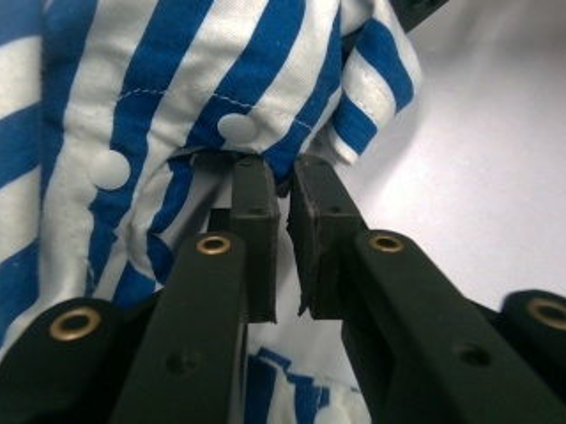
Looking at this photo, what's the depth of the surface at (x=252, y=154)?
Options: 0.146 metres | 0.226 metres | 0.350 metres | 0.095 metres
0.095 metres

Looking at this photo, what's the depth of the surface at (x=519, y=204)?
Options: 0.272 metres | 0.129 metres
0.129 metres

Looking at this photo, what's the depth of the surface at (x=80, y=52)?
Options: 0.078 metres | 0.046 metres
0.078 metres

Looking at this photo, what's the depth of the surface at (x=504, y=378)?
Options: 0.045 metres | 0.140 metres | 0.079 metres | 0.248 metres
0.045 metres

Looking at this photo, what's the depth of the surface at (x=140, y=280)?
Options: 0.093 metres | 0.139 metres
0.093 metres

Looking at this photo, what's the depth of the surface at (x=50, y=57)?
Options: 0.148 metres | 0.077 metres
0.077 metres

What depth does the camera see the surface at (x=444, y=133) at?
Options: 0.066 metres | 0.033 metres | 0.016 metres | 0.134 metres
0.134 metres

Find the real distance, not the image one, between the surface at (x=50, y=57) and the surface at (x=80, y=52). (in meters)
0.006 metres.

